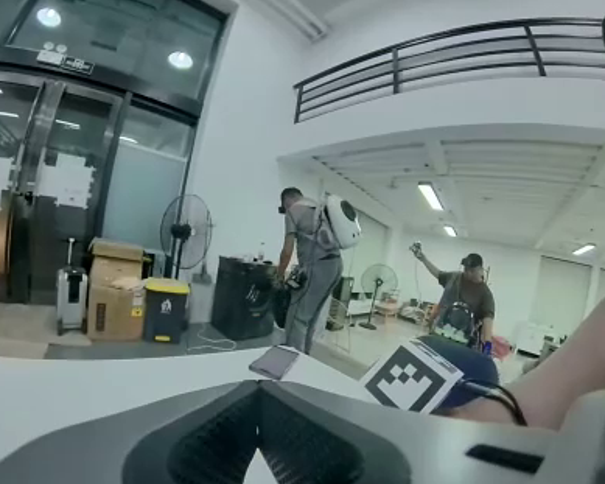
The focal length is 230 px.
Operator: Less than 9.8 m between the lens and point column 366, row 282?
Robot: yep
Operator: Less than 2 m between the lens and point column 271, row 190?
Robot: nope
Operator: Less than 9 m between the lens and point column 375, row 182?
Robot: yep
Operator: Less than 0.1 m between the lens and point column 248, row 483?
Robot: nope
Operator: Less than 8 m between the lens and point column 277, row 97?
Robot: yep
